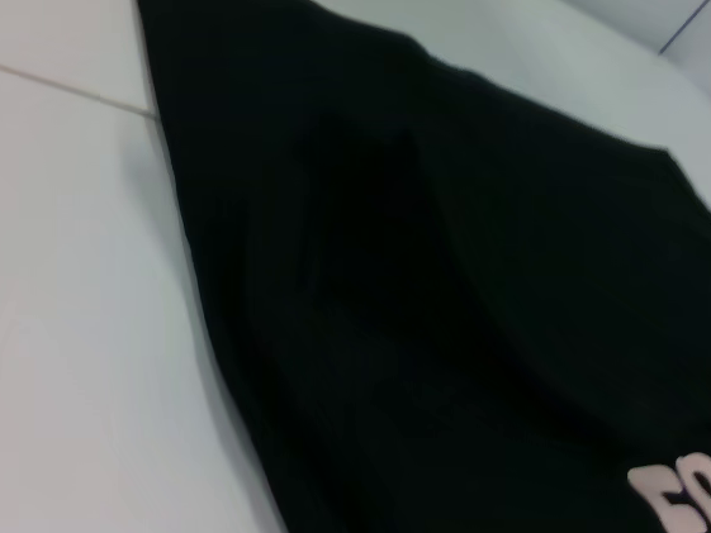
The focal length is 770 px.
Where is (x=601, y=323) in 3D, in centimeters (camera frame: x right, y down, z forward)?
(12.7, 3.0, 40.6)

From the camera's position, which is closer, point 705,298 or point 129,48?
point 129,48

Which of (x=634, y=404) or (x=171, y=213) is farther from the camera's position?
(x=634, y=404)

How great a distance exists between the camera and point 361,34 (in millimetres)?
514

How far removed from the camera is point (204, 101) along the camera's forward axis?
0.35 metres

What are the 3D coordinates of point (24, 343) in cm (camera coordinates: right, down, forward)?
(-9.2, 2.2, 21.4)

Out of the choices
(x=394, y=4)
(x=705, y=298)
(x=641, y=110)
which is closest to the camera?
(x=705, y=298)

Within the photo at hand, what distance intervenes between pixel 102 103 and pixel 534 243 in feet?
0.79

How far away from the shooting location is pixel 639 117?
78.9 centimetres

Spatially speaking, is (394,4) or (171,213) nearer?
(171,213)

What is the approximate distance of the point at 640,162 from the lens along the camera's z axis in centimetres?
65.0

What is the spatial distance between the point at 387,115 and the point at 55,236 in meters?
0.25

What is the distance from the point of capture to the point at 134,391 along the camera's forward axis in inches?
8.75

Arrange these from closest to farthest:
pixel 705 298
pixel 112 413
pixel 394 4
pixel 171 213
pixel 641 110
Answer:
pixel 112 413 → pixel 171 213 → pixel 705 298 → pixel 394 4 → pixel 641 110

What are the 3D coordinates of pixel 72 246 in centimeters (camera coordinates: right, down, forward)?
(-9.2, -0.7, 25.0)

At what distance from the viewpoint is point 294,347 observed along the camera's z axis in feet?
0.85

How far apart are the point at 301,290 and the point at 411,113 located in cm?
22.6

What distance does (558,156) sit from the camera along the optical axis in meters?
0.56

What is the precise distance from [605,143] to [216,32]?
0.36m

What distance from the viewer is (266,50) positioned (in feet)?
1.39

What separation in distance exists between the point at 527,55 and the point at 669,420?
45.7 centimetres

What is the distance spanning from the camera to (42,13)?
1.103ft

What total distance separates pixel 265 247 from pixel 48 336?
0.300 feet
